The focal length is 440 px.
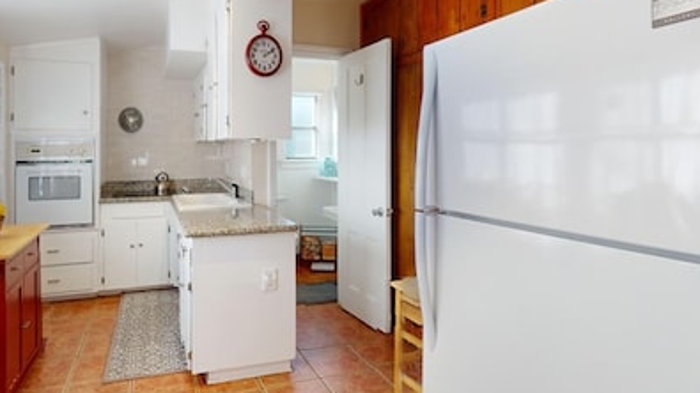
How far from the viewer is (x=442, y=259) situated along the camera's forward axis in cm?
142

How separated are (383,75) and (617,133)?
2.37 metres

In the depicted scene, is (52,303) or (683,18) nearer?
(683,18)

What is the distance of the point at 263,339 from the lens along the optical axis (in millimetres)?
2515

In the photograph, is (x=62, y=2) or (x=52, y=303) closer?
(x=62, y=2)

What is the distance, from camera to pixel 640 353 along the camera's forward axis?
95 centimetres

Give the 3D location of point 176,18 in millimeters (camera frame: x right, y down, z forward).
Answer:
(-1360, -1378, 3222)

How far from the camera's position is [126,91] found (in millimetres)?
4270

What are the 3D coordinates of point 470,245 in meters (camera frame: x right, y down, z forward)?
(0.32, 0.14, 1.32)

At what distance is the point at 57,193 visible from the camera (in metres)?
3.49

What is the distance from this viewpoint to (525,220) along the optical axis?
1164mm

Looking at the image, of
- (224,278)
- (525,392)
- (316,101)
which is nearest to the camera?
(525,392)

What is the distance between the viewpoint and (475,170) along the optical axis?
1.30m

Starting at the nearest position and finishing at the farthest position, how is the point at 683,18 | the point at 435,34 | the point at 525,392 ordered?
the point at 683,18 → the point at 525,392 → the point at 435,34

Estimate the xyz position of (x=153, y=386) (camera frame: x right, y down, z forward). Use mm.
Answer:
(-1140, 1102, 2305)

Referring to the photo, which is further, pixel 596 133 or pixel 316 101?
pixel 316 101

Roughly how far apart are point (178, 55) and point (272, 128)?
4.38 ft

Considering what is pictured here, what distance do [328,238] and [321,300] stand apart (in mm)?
1630

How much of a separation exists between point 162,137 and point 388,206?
2.70 meters

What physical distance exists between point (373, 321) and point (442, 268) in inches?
82.5

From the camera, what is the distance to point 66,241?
3.51 meters

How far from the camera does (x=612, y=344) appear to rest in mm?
992

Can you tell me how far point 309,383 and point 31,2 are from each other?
3.10m
